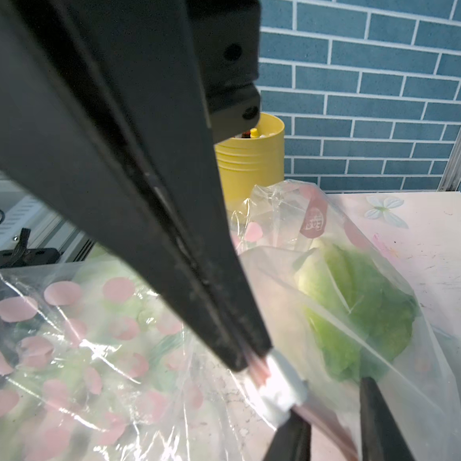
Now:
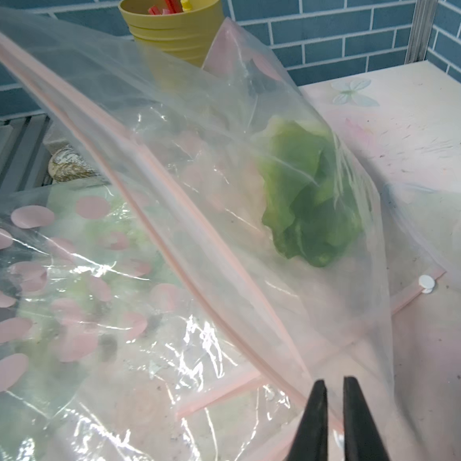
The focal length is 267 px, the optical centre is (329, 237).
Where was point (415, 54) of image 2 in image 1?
[449, 182]
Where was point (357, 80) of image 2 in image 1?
[391, 198]
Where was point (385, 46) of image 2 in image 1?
[422, 172]
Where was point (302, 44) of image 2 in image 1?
[347, 159]
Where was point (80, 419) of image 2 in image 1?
out of view
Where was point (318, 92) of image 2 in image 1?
[353, 202]
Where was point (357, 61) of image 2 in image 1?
[394, 179]
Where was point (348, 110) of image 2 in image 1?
[377, 226]
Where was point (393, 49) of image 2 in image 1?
[429, 175]
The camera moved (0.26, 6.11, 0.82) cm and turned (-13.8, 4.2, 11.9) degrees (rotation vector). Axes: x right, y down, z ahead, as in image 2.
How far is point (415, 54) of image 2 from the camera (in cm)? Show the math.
Match in image 1: (449, 182)
Lens distortion: small, but non-square pixels can throw off triangulation
Depth by eye ≈ 62.2 cm
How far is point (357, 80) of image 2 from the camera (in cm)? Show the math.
Match in image 1: (391, 198)
Lens distortion: small, but non-square pixels can throw off triangulation
Depth by eye ≈ 56.5 cm
